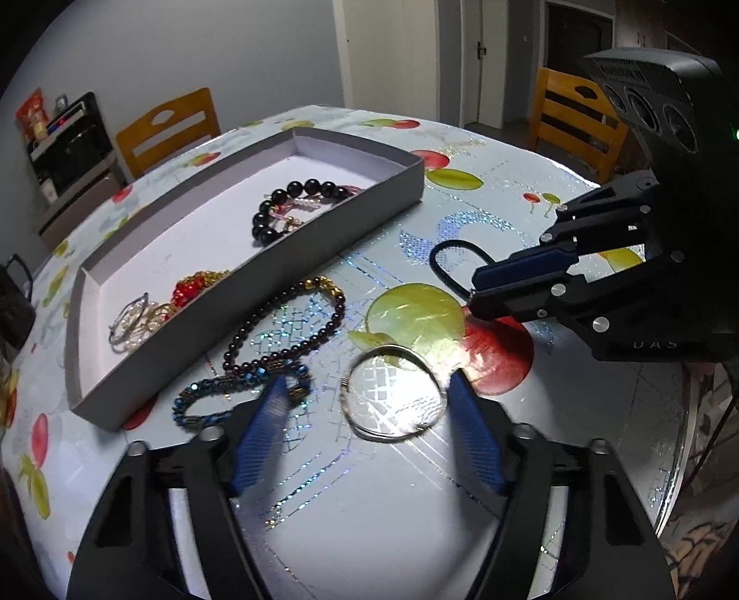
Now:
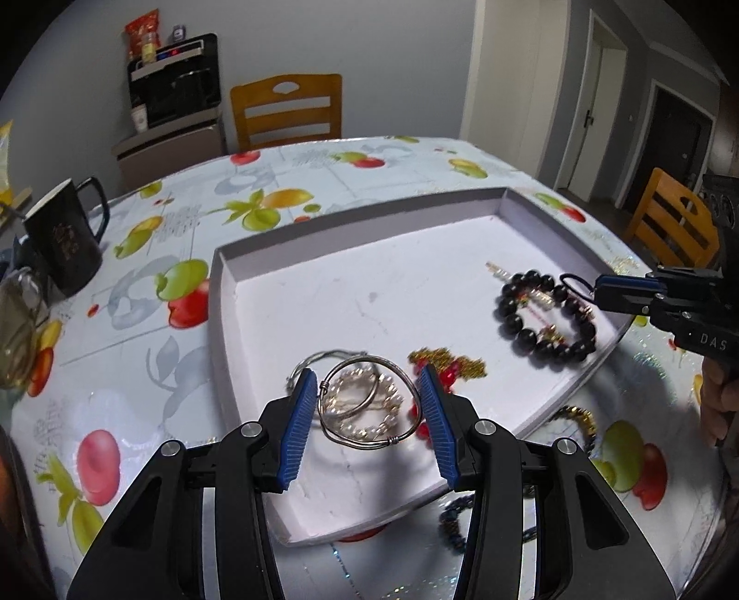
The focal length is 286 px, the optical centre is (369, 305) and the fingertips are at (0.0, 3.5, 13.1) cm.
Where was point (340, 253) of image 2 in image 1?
[164, 234]
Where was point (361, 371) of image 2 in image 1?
[138, 306]
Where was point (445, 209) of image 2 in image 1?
[238, 167]
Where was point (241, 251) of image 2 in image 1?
[95, 260]
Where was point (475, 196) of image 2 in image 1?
[265, 145]
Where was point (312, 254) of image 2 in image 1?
[141, 243]
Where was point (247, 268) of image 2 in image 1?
[104, 271]
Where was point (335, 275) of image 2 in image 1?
[166, 252]
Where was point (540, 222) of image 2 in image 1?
[329, 142]
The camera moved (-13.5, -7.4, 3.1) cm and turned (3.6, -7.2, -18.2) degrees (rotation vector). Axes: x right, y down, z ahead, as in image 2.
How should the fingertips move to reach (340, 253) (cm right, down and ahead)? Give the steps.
In image 1: (164, 234)
Lens distortion: too large to triangulate
Depth by eye ≈ 22.9 cm
Right of the camera ≈ -2.4 cm
Down from the camera ≈ -4.3 cm
Offset = (right, down, depth) − fingertips = (-2.4, -4.3, 22.9) − (0.0, 3.5, 13.1) = (-2.4, -7.8, 9.8) cm
Would closing now pinch that exact spot? no
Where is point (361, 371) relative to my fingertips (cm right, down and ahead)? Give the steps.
In image 1: (138, 306)
Lens distortion: too large to triangulate
Depth by eye ≈ 15.2 cm
Right of the camera = (x − centre x) × depth ÷ focal length = (361 − 369) × 15.2 ÷ 286 = -0.4 cm
Down from the camera = (y − centre y) × depth ÷ focal length = (371 − 305) × 15.2 ÷ 286 = 3.5 cm
Offset = (right, down, depth) − fingertips = (-0.4, 3.5, 15.2) − (0.0, 3.5, 13.1) = (-0.4, 0.0, 2.1) cm
Would closing now pinch that exact spot? no
